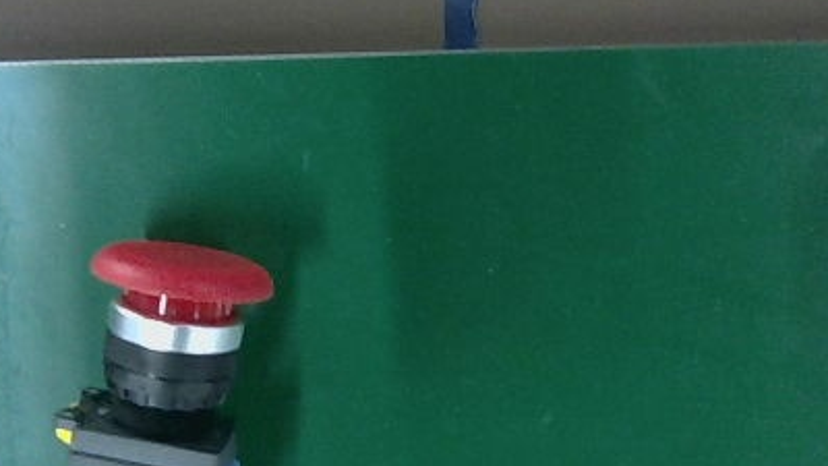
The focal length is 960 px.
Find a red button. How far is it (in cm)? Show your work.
Pixel: (179, 282)
Edge pixels: (94, 273), (271, 293)
Size in the image = √((271 - 94)² + (293 - 273)²) = 178 px
True size ≈ 3.9 cm
Distance = focal length × true size / size in the image = 960 × 3.9 / 178 = 21.0 cm
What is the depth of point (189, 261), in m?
0.21
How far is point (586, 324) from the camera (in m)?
0.23
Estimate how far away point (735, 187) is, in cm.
22.5
